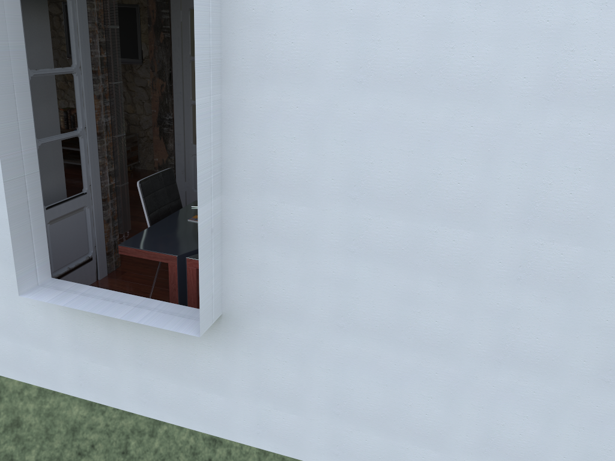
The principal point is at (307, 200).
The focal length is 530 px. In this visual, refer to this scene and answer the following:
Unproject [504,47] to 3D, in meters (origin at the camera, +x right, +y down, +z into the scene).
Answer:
(0.65, -0.51, 1.76)

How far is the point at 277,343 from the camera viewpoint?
93.7 inches

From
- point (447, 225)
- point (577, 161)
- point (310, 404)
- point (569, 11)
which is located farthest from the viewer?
point (310, 404)

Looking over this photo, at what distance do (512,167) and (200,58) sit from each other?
1175 millimetres

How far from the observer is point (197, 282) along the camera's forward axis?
10.1ft

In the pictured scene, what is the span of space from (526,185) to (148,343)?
1876 millimetres

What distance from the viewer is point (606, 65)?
1.69 metres

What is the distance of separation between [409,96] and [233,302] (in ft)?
3.89

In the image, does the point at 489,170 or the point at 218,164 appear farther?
the point at 218,164

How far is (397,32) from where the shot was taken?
1851 millimetres

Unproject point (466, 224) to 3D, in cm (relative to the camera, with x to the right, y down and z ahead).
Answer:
(59, 9, 197)

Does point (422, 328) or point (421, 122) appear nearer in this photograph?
point (421, 122)

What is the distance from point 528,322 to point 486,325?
152 mm

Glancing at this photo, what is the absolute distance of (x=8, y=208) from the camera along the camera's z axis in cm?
237

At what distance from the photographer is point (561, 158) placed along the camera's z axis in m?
1.81

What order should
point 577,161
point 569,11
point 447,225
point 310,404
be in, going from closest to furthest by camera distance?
point 569,11 → point 577,161 → point 447,225 → point 310,404

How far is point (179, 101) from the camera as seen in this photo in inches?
212

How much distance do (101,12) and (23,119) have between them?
1686 millimetres

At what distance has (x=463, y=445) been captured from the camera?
224 cm

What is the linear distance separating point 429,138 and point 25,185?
1817mm

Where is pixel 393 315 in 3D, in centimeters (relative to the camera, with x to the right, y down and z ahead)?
(35, 47, 217)

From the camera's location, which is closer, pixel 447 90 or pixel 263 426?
pixel 447 90

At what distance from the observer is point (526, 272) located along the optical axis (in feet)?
6.41
